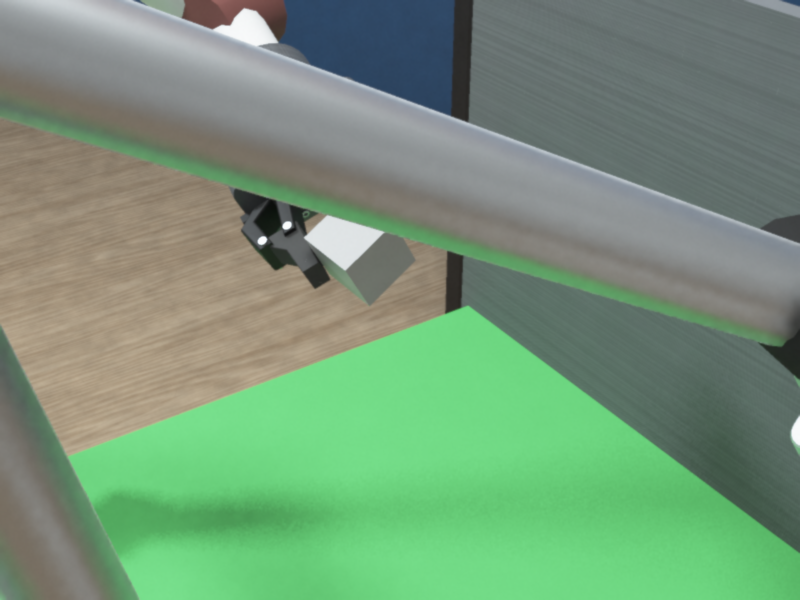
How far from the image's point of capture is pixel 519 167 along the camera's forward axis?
0.396 meters

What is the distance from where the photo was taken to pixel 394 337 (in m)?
1.110

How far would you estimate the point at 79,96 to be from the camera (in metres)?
0.324

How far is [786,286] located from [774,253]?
1.5 centimetres

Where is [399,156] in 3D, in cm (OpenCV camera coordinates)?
(0.0, -5.0, 37.1)

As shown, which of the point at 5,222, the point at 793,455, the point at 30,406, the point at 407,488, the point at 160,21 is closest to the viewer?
the point at 160,21

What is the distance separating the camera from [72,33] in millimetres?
319

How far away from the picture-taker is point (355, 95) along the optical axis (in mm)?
369

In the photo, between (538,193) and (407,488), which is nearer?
(538,193)

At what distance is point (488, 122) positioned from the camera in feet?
3.377

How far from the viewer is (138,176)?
326.2 cm

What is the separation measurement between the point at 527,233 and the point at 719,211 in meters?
0.460

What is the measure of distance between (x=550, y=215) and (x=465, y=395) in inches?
25.08

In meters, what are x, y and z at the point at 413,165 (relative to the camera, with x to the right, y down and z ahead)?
(0.005, -0.047, 0.374)

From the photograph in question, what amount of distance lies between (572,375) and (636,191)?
0.624m

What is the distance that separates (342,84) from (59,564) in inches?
8.63

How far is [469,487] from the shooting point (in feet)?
3.011

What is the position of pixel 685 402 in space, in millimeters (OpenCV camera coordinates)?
(245, 88, 913)

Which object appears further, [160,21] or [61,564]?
[61,564]

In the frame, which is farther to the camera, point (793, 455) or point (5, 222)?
point (5, 222)

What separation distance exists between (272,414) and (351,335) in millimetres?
1536

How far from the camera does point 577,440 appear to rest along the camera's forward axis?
971 mm

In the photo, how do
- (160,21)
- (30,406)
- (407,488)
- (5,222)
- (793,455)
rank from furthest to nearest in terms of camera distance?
1. (5,222)
2. (407,488)
3. (793,455)
4. (30,406)
5. (160,21)
